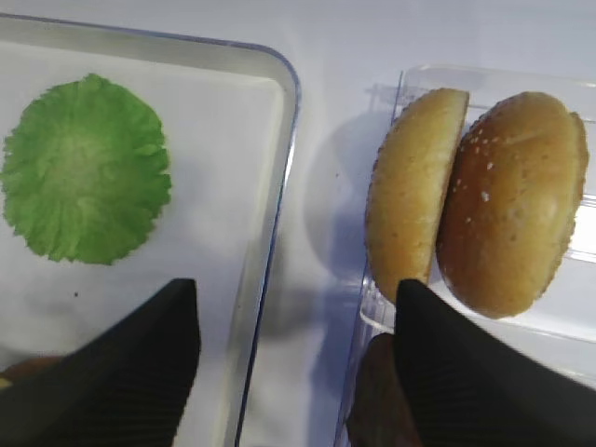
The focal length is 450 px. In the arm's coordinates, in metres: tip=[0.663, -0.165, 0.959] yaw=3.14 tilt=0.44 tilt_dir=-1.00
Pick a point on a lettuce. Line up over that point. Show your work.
Lettuce: at (86, 179)
Going straight down, the gripper lands at: (359, 251)
Offset right in the image ≈ -0.171 m
Offset up in the image ≈ 0.042 m
Image right, in the arm's axes = (cos(yaw), sin(yaw)) = (cos(3.14), sin(3.14)) = (-1.000, 0.002)
Image up, in the arm's axes = (-sin(yaw), cos(yaw)) = (-0.002, -1.000)
Move = offset right * image right + offset up * image up = -0.171 * (-1.000, 0.002) + 0.042 * (-0.002, -1.000) = (0.171, -0.042) m
Goal = tip + move = (0.663, -0.165) + (0.171, -0.042) = (0.834, -0.207) m
Length of the move = sqrt(0.171^2 + (-0.042)^2) = 0.176 m
Lined up to begin with (within 0.02 m)? 0.176 >= 0.02, so no
